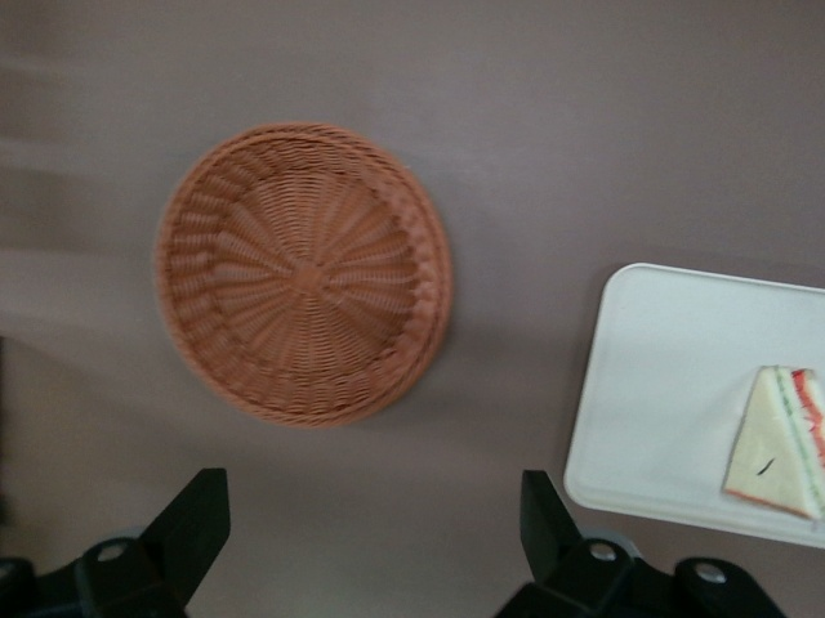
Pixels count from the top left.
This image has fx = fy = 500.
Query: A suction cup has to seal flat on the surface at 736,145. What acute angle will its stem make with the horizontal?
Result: 90°
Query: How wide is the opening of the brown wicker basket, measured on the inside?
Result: 274 millimeters
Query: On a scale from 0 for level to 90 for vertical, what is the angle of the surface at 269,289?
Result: 1°
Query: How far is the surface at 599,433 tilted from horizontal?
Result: 0°
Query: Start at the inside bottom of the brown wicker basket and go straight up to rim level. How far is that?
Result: 46 millimeters
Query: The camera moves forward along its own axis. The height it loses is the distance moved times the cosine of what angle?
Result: 11°
